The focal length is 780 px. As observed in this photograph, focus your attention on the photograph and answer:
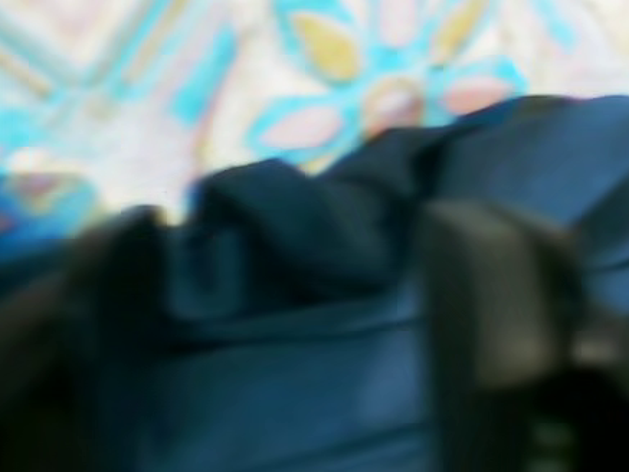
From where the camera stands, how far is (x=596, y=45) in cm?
17.8

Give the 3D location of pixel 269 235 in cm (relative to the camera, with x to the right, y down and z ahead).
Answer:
(-0.8, 0.0, 14.2)

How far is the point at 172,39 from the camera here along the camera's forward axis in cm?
14.6

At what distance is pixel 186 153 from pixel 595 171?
3.20 inches

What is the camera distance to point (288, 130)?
0.154 m

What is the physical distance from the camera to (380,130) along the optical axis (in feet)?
0.524

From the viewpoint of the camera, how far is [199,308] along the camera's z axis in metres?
0.140

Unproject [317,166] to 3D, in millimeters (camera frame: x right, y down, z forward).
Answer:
(1, -13, 151)

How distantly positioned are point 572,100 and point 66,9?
0.104m

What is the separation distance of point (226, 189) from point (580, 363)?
0.082 m

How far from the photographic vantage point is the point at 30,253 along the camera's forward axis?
14.8 centimetres

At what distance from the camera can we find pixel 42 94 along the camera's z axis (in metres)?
0.141

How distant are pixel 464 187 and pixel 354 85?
0.030 metres

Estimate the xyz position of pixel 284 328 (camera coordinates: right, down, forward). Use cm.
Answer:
(-0.6, 1.7, 14.4)

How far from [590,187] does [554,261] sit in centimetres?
7.5

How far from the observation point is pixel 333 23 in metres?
0.155

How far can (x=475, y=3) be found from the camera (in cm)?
16.4
